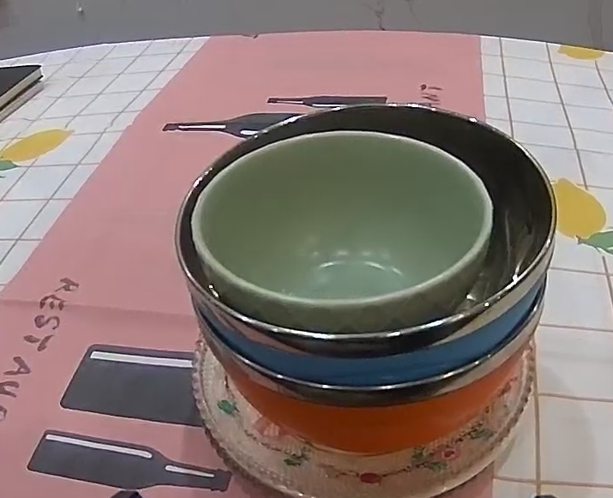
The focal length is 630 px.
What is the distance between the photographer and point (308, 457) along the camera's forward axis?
24.2cm

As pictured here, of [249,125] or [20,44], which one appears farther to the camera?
[20,44]

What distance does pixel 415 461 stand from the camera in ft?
0.749

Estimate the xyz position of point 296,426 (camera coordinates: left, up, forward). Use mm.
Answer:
(4, -57, 203)

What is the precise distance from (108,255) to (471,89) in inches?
13.07

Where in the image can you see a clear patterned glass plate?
(348, 483)

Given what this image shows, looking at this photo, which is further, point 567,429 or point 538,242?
point 567,429

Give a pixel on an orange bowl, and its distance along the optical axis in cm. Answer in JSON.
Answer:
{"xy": [348, 417], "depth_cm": 18.8}

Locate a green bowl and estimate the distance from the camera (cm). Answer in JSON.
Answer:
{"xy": [339, 242], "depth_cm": 23.7}

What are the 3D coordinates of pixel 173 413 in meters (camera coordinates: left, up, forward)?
(0.062, -0.075, 0.289)

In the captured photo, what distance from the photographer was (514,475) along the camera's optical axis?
24.8 cm

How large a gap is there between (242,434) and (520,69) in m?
0.460

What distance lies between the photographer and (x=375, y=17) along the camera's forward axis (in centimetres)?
155.3

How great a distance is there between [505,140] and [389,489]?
5.32 inches

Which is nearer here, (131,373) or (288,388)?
(288,388)

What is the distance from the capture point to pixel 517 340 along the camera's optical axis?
0.190m

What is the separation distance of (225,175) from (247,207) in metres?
0.014

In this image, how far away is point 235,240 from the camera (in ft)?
0.712

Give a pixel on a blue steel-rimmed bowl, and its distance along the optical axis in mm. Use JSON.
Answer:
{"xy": [373, 366], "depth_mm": 173}

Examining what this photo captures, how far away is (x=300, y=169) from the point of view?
0.786 feet

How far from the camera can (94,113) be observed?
563 mm
